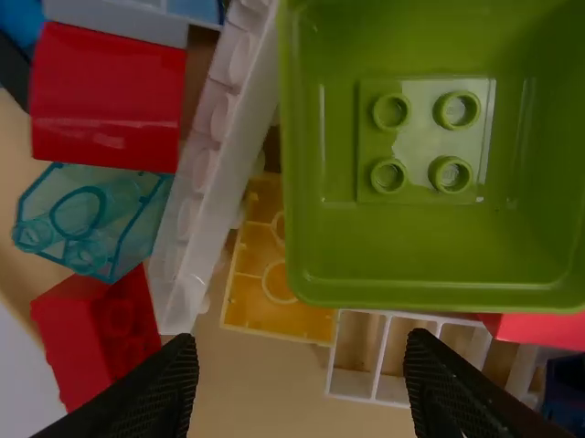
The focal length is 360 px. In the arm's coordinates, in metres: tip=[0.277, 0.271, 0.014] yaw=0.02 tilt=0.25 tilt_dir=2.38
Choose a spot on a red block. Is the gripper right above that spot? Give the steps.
Red block: pixel (106, 96)
Spot straight below the gripper: (306, 335)
Gap right in the picture ≈ -0.050 m
Gap up in the picture ≈ 0.066 m
Picture right, in the arm's axes = (cos(yaw), sin(yaw)) = (cos(0.02), sin(0.02)) = (1.000, 0.020)
Picture up, in the arm's axes = (-sin(yaw), cos(yaw)) = (-0.020, 1.000)
Move = gap right × picture right + gap up × picture up = -0.050 × (1.000, 0.020) + 0.066 × (-0.020, 1.000) = (-0.051, 0.065) m
New position = tip + move = (0.277, 0.271) + (-0.051, 0.065) = (0.226, 0.336) m
Distance to move = √((-0.051)² + 0.065²) = 0.083 m
Lined up (within 0.02 m)? 0.083 ≥ 0.02, so no
